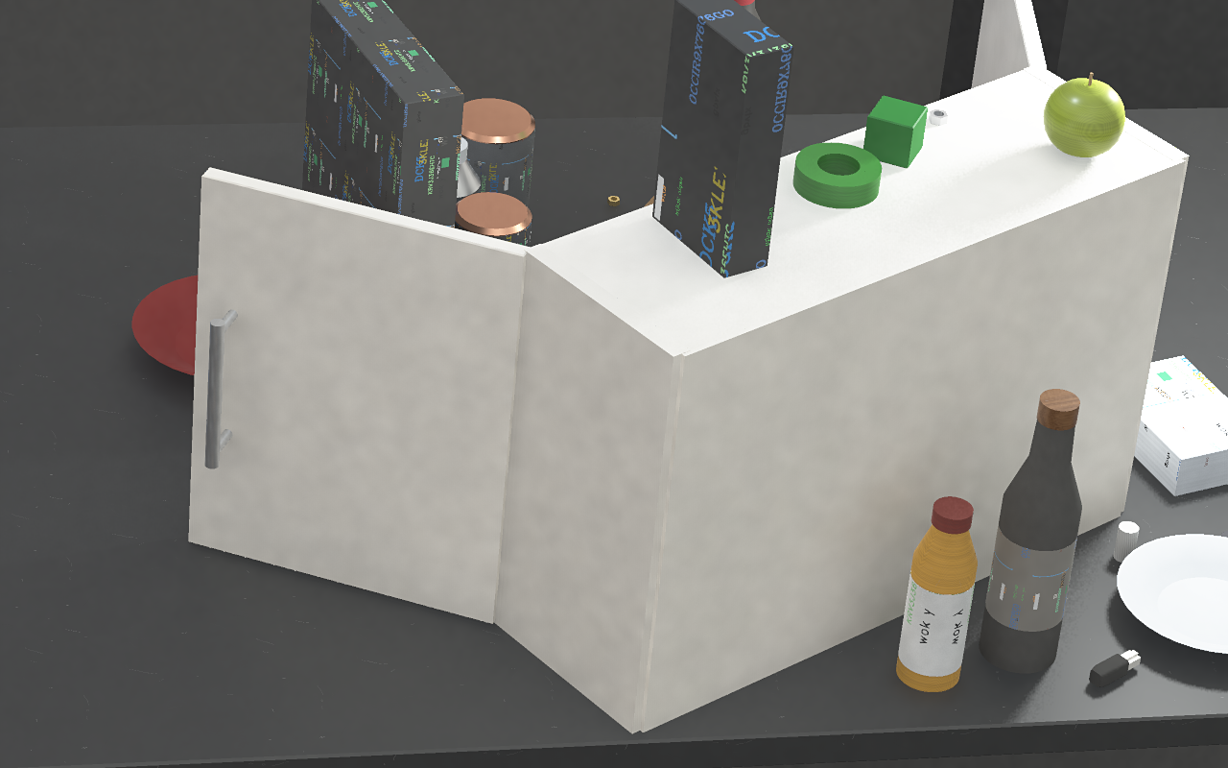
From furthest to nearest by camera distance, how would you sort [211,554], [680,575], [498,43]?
[498,43] → [211,554] → [680,575]

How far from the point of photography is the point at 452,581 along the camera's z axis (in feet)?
10.644

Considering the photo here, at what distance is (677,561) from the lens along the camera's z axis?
3088 millimetres

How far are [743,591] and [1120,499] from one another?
421 millimetres

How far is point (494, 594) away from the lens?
3.238m

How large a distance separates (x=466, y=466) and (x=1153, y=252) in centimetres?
56.2

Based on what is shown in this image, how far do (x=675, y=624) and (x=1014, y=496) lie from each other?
0.279 metres

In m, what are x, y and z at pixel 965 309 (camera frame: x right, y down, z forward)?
(0.261, -0.055, 3.172)

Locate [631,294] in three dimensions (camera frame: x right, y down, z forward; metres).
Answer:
(0.013, -0.064, 3.041)

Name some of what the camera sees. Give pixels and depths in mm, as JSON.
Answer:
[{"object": "plug", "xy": [1113, 668], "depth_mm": 3253}, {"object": "bottle", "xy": [1035, 546], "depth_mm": 3197}]

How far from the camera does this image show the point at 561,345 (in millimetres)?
3078

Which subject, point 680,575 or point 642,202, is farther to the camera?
point 642,202

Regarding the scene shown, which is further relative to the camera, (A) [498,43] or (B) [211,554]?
(A) [498,43]

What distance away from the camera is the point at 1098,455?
133.31 inches

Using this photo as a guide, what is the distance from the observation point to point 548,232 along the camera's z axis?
3741mm

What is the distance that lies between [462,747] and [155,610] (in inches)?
10.87

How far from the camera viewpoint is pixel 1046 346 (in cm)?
326.4

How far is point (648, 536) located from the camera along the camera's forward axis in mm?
3066
